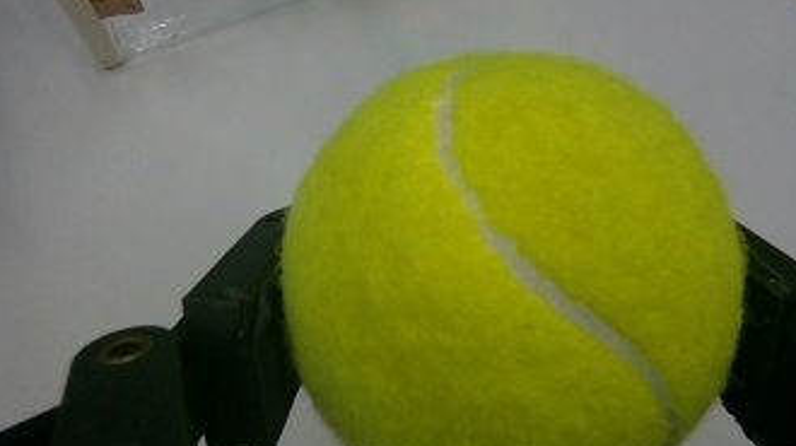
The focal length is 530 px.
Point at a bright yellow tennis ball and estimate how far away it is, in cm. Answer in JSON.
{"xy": [514, 251], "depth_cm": 5.3}
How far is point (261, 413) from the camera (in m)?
0.070
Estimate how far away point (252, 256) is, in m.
0.078
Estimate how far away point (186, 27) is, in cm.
25.5
